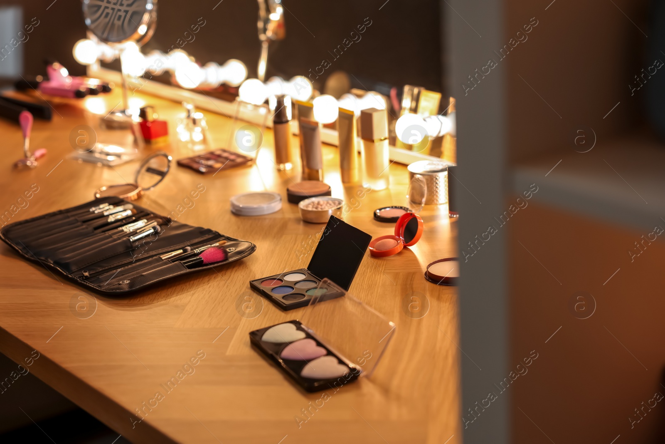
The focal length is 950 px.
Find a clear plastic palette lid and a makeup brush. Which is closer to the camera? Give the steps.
Clear plastic palette lid: pixel (348, 327), depth ≈ 91.2 cm
Makeup brush: pixel (198, 250), depth ≈ 110.9 cm
Compare the depths: 91.2 < 110.9
Answer: clear plastic palette lid
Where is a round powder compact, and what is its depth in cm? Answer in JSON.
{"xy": [400, 237], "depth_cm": 112.2}
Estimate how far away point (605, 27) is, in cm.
61.6
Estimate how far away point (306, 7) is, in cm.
157.3
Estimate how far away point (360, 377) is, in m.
0.878
